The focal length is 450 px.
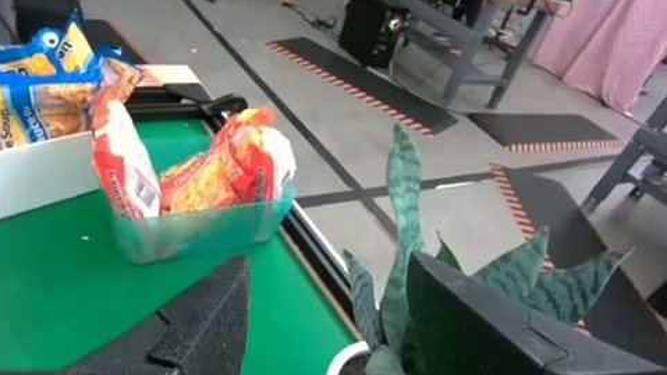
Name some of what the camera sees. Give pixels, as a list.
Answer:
- clear-teal bin (203, 233)

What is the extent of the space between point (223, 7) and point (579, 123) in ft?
10.310

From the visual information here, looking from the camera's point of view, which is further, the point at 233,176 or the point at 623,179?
the point at 623,179

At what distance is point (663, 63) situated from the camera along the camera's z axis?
4616mm

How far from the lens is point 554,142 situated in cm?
344.1

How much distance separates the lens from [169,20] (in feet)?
10.892

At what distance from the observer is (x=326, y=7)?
4.751 m

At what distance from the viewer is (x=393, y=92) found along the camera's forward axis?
336.2 centimetres

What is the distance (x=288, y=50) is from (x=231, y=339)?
356.2 centimetres

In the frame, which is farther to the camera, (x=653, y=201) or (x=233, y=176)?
(x=653, y=201)

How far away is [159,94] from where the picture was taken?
0.678 meters

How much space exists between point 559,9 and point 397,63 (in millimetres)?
1176

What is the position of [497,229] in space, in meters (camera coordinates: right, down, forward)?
(0.800, 0.207, 2.296)

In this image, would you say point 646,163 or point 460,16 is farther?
point 460,16

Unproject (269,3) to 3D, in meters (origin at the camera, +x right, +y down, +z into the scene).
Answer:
(-0.615, -1.736, 4.313)

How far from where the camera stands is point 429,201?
2.316 metres

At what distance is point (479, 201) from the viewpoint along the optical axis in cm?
245.9

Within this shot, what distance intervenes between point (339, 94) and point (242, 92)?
68.3 centimetres
